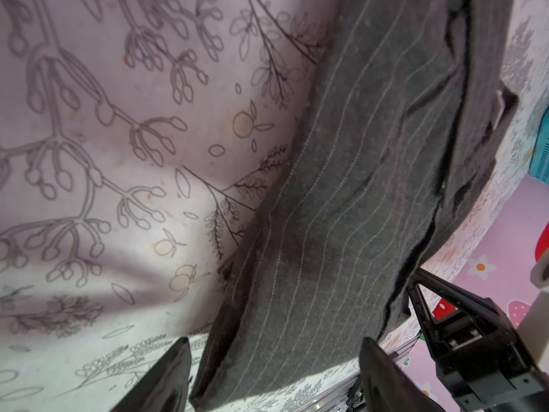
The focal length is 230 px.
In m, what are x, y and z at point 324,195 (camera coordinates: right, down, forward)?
(0.019, -0.004, 0.090)

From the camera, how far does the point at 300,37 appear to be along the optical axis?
88mm

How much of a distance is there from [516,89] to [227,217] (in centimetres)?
34.3

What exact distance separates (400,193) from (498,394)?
0.626ft

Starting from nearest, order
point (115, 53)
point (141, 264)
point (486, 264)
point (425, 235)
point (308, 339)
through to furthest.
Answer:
point (115, 53)
point (141, 264)
point (308, 339)
point (425, 235)
point (486, 264)

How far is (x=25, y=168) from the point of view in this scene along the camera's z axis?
6.0 cm

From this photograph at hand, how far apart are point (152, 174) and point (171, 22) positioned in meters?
0.041

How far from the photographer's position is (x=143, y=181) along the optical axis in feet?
0.255

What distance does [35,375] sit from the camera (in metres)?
0.081

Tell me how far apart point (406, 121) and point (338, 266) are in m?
0.063

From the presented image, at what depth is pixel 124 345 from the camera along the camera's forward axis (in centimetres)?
9.7

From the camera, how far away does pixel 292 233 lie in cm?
9.4

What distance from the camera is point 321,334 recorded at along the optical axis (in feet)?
0.378

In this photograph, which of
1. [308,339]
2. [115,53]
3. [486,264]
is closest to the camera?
[115,53]

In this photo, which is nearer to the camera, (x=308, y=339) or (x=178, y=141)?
(x=178, y=141)

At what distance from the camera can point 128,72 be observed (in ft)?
0.213

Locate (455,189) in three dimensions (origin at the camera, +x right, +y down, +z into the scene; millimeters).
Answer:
(104, -9, 133)

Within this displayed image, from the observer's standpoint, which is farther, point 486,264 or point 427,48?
point 486,264

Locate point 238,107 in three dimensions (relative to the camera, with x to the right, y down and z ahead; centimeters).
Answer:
(-1.3, -3.3, 8.6)

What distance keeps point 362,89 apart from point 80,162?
0.088 metres

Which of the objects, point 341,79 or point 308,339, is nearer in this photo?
point 341,79

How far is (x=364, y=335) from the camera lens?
0.141m
